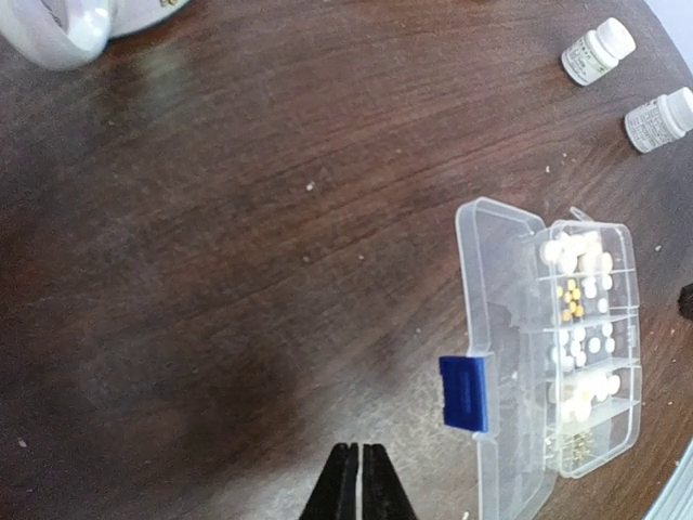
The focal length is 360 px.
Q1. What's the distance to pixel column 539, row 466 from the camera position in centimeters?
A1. 14.1

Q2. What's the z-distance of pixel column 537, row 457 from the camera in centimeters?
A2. 14.0

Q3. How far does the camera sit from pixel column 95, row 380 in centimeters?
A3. 10.6

